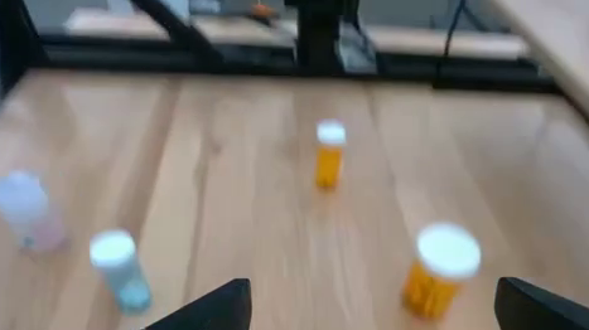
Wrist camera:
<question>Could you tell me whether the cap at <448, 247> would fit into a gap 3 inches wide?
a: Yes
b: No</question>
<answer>a: Yes</answer>
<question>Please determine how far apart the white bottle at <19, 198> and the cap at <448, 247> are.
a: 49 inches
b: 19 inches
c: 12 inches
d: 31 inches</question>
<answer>c: 12 inches</answer>
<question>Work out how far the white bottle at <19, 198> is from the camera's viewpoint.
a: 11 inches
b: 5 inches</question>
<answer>a: 11 inches</answer>
